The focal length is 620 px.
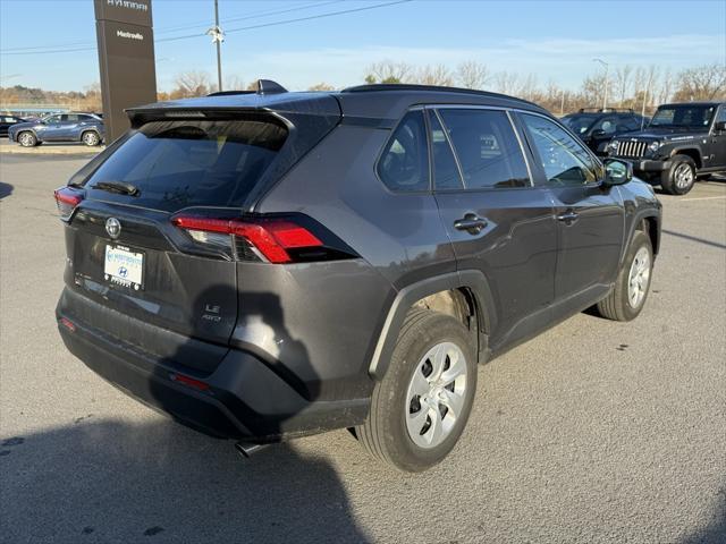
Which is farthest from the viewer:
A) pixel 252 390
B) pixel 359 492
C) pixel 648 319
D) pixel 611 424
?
pixel 648 319

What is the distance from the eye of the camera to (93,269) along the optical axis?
3.04m

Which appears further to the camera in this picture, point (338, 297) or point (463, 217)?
point (463, 217)

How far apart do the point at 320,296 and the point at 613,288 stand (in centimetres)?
328

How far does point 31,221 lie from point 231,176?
28.4 ft

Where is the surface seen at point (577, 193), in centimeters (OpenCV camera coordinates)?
(144, -53, 416)

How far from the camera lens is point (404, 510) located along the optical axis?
281cm

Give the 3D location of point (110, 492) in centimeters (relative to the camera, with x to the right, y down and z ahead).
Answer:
(-118, 103, 291)

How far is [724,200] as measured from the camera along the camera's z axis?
1368cm

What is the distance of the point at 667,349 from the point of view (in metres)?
4.72

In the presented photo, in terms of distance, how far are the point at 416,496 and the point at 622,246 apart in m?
2.89

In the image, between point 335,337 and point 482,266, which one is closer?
point 335,337

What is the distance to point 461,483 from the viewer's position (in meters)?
3.02

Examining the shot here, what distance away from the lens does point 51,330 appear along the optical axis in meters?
4.97

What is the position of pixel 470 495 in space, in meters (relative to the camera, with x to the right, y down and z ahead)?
(0.50, 1.05, 2.91)

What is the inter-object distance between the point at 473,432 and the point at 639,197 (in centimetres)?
272

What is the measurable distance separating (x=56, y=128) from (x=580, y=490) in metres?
32.9

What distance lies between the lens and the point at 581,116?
1844 centimetres

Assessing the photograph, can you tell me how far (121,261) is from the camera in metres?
2.82

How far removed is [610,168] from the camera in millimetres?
4656

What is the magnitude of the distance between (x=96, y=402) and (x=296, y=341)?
197 cm

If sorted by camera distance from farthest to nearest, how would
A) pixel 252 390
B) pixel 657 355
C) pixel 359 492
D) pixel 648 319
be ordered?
pixel 648 319 > pixel 657 355 > pixel 359 492 > pixel 252 390

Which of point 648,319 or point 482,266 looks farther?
point 648,319
